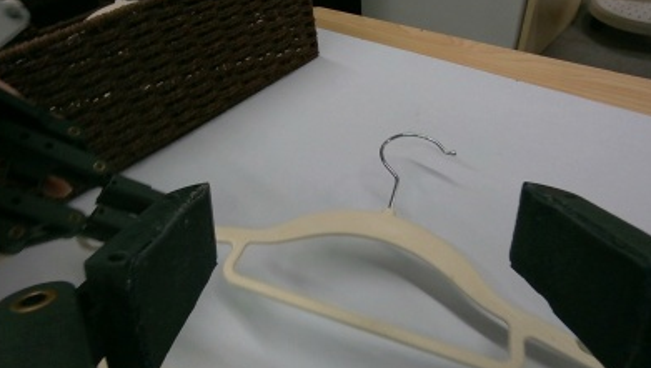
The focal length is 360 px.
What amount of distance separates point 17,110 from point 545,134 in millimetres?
346

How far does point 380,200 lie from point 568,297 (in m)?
0.187

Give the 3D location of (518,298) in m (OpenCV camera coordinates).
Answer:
(0.107, 0.064, 0.199)

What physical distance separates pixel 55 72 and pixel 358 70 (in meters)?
0.276

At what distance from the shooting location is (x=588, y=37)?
1.506 metres

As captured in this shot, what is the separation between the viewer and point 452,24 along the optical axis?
1.406m

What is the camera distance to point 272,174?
11.94 inches

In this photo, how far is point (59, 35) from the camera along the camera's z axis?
0.260m

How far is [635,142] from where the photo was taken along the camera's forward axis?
266 mm

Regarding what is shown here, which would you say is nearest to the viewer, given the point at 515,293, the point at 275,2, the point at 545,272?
the point at 545,272

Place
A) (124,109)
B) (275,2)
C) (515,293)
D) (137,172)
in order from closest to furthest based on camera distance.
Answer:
(515,293)
(124,109)
(137,172)
(275,2)

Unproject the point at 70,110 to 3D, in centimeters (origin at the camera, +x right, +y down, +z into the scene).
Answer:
(-20.0, -5.8, 28.4)

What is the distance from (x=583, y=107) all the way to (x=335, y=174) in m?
0.220

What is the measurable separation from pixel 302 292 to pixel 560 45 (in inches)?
69.16

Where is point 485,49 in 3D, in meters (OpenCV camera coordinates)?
(0.196, -0.165, 0.436)

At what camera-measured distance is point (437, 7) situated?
1394mm

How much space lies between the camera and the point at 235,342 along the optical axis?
0.207 meters

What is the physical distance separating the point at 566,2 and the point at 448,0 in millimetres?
523

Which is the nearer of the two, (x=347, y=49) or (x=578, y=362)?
(x=578, y=362)

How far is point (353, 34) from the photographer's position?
0.507 m

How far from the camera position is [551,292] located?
8.3 cm

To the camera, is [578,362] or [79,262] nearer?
[578,362]

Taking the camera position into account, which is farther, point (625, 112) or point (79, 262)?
point (625, 112)
